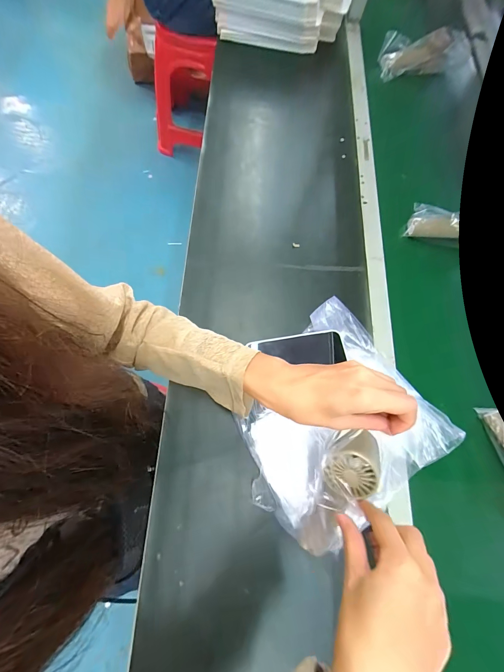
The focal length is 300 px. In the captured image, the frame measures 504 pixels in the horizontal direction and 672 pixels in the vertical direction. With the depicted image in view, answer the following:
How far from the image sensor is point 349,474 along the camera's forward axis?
298 mm

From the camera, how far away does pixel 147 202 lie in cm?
153.5

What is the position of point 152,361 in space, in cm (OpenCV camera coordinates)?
(-12.0, 3.0, 35.5)

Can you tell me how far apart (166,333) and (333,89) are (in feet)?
2.107

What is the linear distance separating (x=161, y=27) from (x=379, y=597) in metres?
1.555

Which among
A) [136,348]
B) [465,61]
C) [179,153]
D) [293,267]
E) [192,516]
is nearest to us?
[136,348]

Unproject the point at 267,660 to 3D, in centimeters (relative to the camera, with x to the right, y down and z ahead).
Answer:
(1.8, 37.7, 34.2)

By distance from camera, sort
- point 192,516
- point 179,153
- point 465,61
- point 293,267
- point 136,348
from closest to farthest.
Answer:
point 136,348 < point 192,516 < point 293,267 < point 465,61 < point 179,153

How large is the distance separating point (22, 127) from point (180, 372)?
1.770m

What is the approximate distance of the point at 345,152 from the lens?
57.2 cm

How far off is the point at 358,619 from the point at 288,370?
189mm

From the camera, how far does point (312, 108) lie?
59.4 cm

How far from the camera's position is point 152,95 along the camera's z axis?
59.56 inches

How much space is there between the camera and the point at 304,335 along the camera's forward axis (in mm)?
445

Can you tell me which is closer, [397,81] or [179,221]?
[397,81]

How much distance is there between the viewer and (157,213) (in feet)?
4.989

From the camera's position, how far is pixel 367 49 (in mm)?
734

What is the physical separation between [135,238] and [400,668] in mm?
1788

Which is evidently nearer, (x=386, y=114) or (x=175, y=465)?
(x=175, y=465)

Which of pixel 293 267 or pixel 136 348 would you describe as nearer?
pixel 136 348

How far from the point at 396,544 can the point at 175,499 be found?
26.0 centimetres

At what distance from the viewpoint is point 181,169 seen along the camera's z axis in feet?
4.636

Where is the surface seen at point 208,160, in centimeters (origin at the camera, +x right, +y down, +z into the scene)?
(-8.0, -32.3, 54.4)
